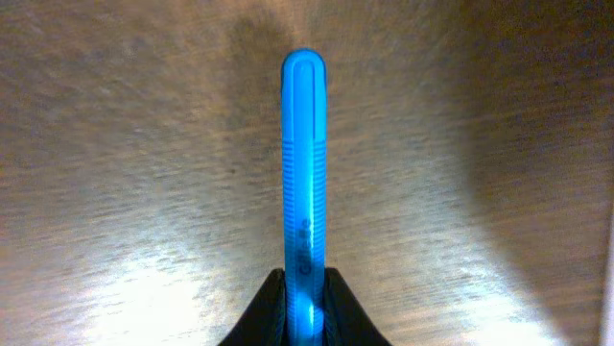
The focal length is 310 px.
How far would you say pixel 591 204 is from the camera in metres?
0.099

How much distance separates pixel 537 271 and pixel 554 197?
29mm

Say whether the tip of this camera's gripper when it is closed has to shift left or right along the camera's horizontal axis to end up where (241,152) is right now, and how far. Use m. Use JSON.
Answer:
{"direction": "left", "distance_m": 0.019}

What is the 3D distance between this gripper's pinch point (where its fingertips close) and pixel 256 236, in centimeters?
2.2

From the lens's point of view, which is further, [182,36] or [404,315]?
[404,315]

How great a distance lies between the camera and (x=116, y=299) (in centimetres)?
11.1

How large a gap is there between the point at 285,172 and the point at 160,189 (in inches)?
1.78

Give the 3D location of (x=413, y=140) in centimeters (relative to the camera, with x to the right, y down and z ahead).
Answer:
(3.1, -0.9, 9.1)

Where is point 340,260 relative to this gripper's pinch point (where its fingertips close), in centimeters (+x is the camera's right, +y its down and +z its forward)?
(1.2, -0.4, 1.1)

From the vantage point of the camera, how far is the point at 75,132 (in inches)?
3.55

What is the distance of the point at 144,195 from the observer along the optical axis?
3.83 inches

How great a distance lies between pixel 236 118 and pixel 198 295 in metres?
0.066

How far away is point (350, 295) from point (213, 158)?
54 millimetres

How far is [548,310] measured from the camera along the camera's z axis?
0.115 m

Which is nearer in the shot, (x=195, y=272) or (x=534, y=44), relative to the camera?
(x=534, y=44)

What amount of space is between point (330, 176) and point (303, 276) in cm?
3.1

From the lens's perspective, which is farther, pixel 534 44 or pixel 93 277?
pixel 93 277

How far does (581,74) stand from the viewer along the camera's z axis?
8.5 centimetres

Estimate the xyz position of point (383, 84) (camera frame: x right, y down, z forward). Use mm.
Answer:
(21, -25, 86)

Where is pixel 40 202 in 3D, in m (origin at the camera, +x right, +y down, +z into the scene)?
(-0.085, 0.009, 0.098)

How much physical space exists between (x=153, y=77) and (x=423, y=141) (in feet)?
0.258

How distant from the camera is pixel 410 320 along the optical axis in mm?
116

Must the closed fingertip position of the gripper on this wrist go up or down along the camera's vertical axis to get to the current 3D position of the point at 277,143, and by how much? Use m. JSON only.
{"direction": "up", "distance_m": 0.042}

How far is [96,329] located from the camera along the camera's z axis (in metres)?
0.116

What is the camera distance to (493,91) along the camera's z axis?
0.285ft
